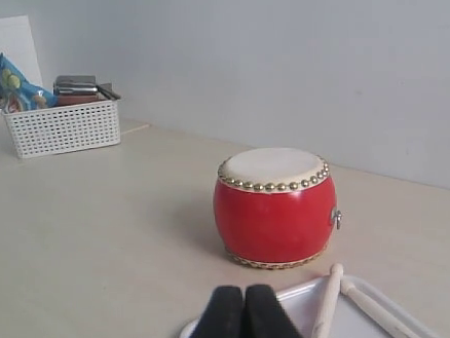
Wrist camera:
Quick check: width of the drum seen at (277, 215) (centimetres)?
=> 13.5 cm or so.
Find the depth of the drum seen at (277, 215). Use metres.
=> The drum seen at (277, 215) sits about 0.517 m away.
